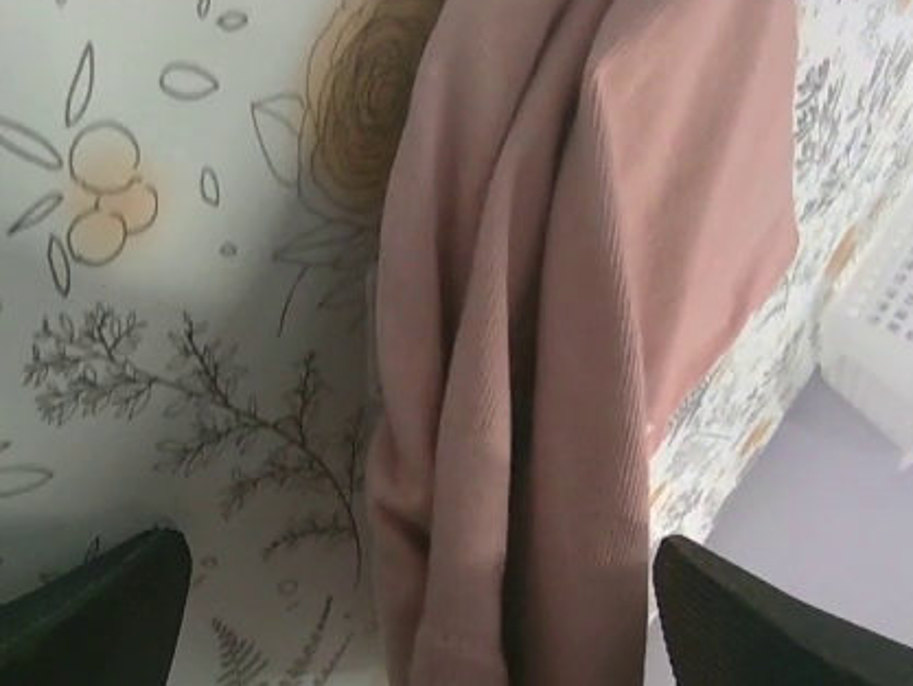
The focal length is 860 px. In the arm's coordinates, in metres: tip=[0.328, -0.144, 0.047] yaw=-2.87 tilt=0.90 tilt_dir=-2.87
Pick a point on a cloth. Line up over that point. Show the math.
Cloth: pixel (585, 233)
Where the gripper would land: (412, 554)
Error right in the picture: about 0.034 m
Error up in the picture: about 0.050 m
Picture right, in the arm's axes = (cos(yaw), sin(yaw)) = (cos(-2.87), sin(-2.87)) = (-0.963, -0.268)
Picture up, in the arm's axes = (-sin(yaw), cos(yaw)) = (0.268, -0.963)
Move = error right * picture right + error up * picture up = 0.034 * (-0.963, -0.268) + 0.050 * (0.268, -0.963) = (-0.019, -0.057) m
New position = tip + move = (0.328, -0.144) + (-0.019, -0.057) = (0.309, -0.201) m
Length of the move = sqrt((-0.019)^2 + (-0.057)^2) = 0.060 m
Lined up already (within 0.02 m)? 0.060 >= 0.02, so no
